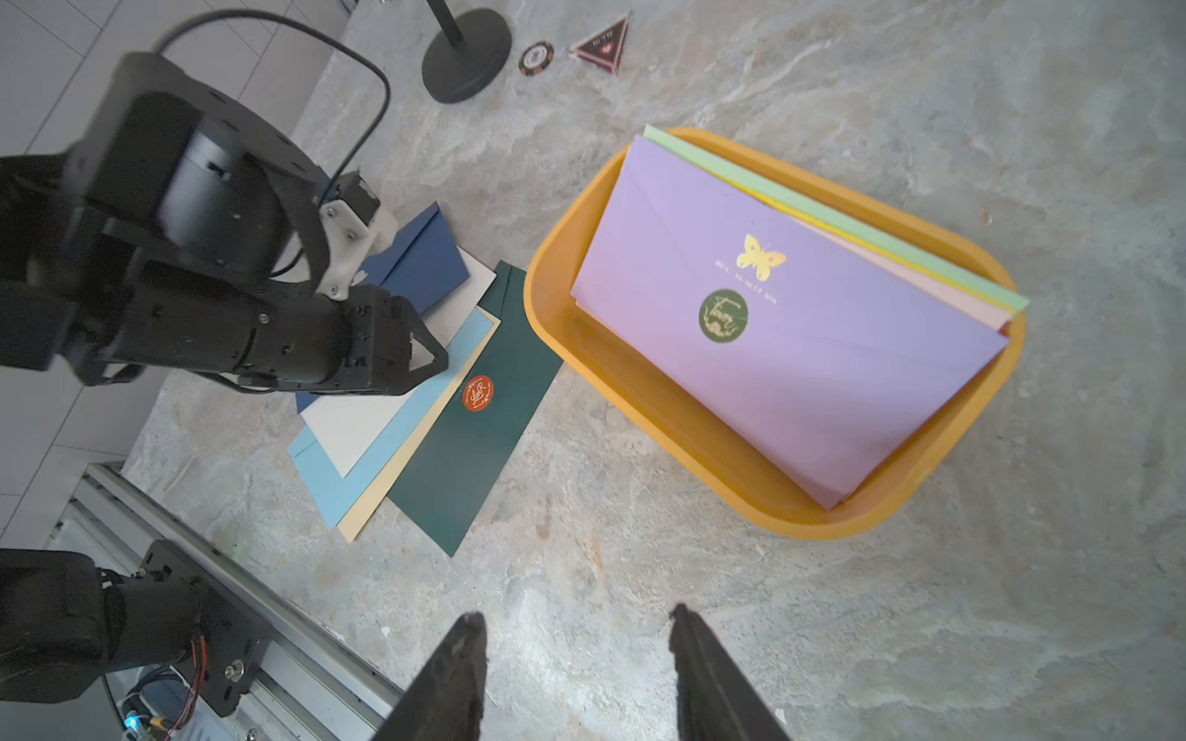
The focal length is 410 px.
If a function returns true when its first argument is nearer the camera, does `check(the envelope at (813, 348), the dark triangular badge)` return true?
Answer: Yes.
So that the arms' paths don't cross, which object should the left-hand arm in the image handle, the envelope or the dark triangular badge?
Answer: The dark triangular badge.
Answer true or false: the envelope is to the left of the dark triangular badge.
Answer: False.
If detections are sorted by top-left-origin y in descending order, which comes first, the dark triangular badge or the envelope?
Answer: The envelope.
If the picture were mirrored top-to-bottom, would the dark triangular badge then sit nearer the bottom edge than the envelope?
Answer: Yes.
